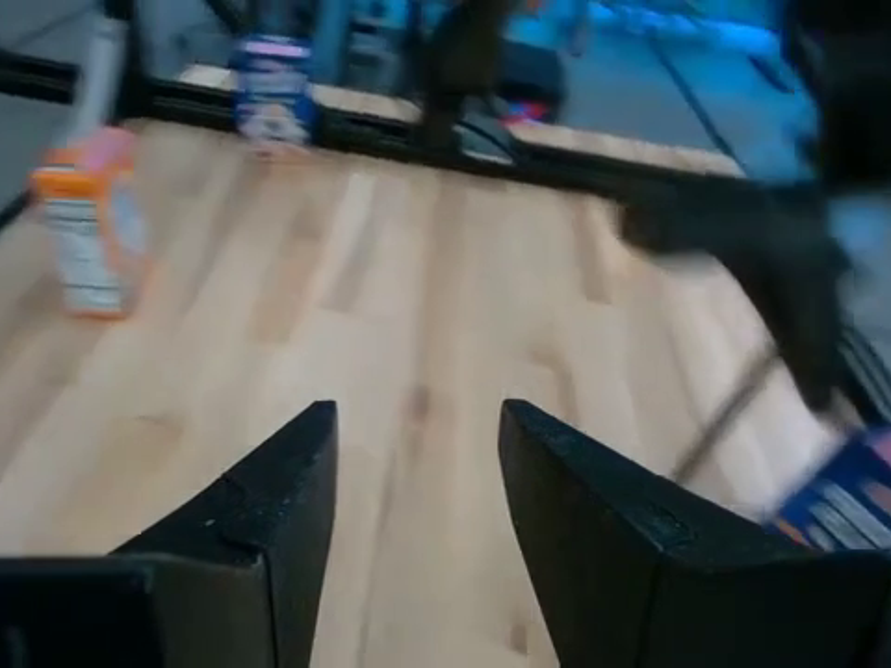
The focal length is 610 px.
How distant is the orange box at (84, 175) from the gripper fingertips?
351 millimeters
